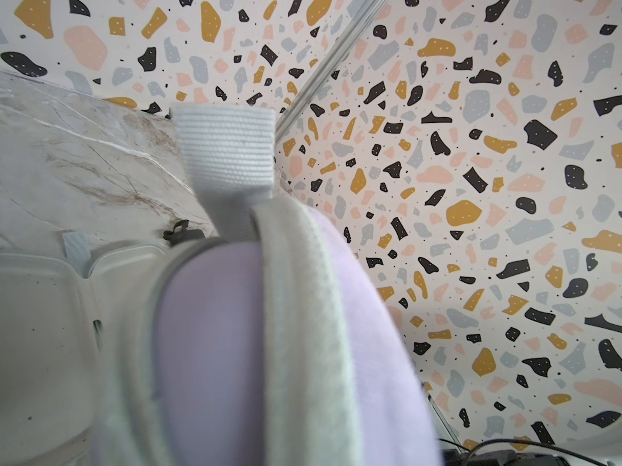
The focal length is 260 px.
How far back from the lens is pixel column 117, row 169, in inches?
14.3 inches
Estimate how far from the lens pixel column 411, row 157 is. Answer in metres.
0.665 metres
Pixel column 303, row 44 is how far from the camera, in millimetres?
631 millimetres
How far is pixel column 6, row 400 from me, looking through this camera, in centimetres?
17.6 centimetres
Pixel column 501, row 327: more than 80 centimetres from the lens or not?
no
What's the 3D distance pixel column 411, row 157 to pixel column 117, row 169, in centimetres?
61.0 centimetres
